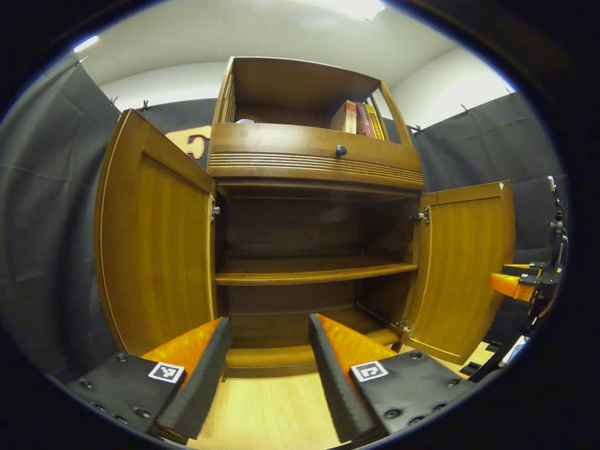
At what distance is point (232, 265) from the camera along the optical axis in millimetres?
544

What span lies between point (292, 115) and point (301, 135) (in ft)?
1.89

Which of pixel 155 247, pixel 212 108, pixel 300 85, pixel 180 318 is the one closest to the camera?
pixel 155 247

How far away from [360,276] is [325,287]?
387 mm

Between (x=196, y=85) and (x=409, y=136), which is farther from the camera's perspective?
(x=196, y=85)

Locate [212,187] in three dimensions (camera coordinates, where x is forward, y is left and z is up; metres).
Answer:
(0.368, 0.175, 0.088)

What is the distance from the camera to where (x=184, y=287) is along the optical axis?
0.788 feet

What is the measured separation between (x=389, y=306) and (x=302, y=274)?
0.41 metres

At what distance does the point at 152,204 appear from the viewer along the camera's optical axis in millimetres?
161

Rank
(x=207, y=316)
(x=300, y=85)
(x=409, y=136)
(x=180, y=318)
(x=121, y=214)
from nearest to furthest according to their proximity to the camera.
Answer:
1. (x=121, y=214)
2. (x=180, y=318)
3. (x=207, y=316)
4. (x=409, y=136)
5. (x=300, y=85)

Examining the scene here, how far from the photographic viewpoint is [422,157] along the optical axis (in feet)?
3.92

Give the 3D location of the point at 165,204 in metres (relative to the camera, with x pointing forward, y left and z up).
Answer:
(0.192, 0.153, 0.029)

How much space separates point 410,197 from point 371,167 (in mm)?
187

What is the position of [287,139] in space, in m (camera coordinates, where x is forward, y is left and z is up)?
(0.422, 0.023, 0.223)

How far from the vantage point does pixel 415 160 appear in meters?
0.51

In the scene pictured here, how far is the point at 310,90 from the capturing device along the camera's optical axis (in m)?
0.72

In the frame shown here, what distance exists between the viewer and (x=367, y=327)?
0.62 meters

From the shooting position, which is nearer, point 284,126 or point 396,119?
point 284,126

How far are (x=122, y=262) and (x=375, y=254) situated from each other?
772mm

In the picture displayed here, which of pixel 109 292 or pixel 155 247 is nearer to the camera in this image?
pixel 109 292

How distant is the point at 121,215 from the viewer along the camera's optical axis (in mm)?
111

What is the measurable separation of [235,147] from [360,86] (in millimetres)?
734

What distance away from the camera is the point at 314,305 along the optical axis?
797 millimetres
